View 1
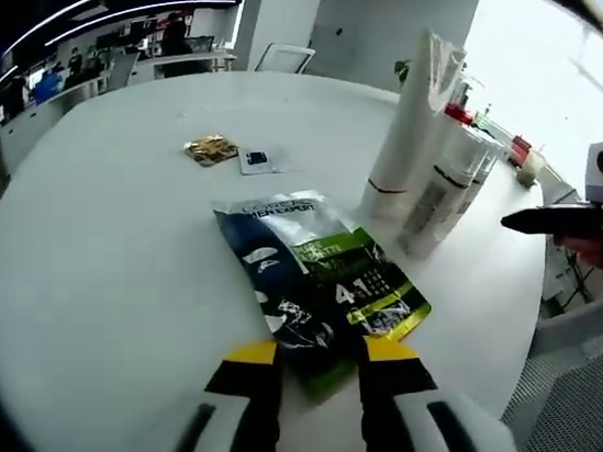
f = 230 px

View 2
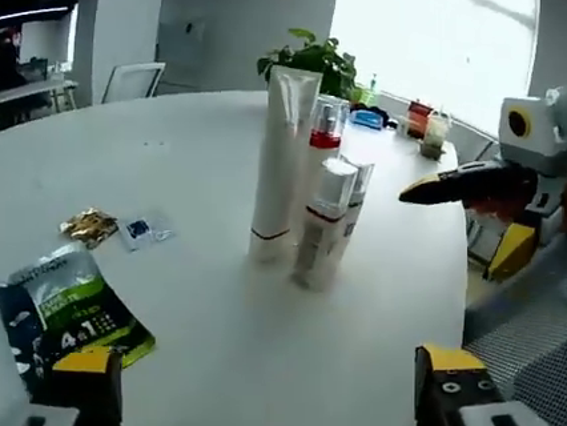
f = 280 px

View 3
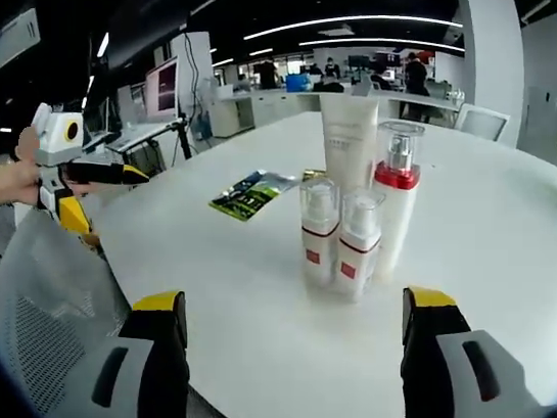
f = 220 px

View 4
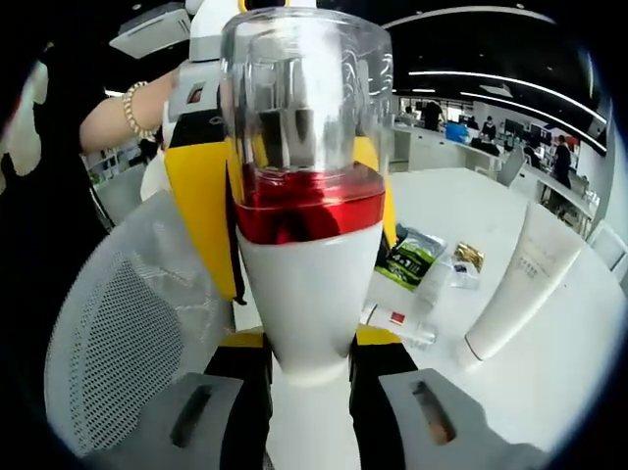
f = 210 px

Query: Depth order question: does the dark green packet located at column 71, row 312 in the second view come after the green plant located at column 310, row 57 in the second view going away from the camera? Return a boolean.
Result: False
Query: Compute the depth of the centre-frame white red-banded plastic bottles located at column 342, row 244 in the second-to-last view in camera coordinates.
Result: From where the picture was taken, the centre-frame white red-banded plastic bottles located at column 342, row 244 in the second-to-last view is about 17.1 cm away.
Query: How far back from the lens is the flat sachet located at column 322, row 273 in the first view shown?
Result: As far as I can tell, the flat sachet located at column 322, row 273 in the first view shown is 15.8 cm from the camera.
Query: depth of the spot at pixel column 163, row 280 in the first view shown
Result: The camera is separated from the spot at pixel column 163, row 280 in the first view shown by 13.8 cm.
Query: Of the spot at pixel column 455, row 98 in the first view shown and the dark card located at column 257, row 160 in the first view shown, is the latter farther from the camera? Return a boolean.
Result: True
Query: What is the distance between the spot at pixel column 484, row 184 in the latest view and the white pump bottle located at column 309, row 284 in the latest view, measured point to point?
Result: In the real scene, the spot at pixel column 484, row 184 in the latest view and the white pump bottle located at column 309, row 284 in the latest view are separated by 99.3 cm, point to point.
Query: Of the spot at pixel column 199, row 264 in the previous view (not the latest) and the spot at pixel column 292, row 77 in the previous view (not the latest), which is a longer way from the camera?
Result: When the spot at pixel column 199, row 264 in the previous view (not the latest) and the spot at pixel column 292, row 77 in the previous view (not the latest) are compared by camera distance, the farther is the spot at pixel column 292, row 77 in the previous view (not the latest).
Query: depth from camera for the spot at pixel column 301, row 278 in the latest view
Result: The spot at pixel column 301, row 278 in the latest view is at a depth of 6.1 cm.
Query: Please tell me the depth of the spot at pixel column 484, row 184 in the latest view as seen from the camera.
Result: In camera coordinates, the spot at pixel column 484, row 184 in the latest view has a depth of 65.4 cm.
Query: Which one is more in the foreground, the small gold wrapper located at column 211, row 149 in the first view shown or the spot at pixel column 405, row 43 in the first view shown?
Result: Between the small gold wrapper located at column 211, row 149 in the first view shown and the spot at pixel column 405, row 43 in the first view shown, the lens is nearest to the small gold wrapper located at column 211, row 149 in the first view shown.
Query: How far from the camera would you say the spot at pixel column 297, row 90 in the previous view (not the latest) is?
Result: Measured from the camera, the spot at pixel column 297, row 90 in the previous view (not the latest) is 252.0 cm away.
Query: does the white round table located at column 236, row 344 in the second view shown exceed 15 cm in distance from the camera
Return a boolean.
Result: True
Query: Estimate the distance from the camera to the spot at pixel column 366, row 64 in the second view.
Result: Measured from the camera, the spot at pixel column 366, row 64 in the second view is 214.1 cm away.
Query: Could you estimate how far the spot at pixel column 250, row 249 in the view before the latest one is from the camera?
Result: The spot at pixel column 250, row 249 in the view before the latest one appears at a camera distance of 29.7 cm.
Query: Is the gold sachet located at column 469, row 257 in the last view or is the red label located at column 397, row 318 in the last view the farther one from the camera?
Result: For the gold sachet located at column 469, row 257 in the last view versus the red label located at column 397, row 318 in the last view, the deeper object is the gold sachet.
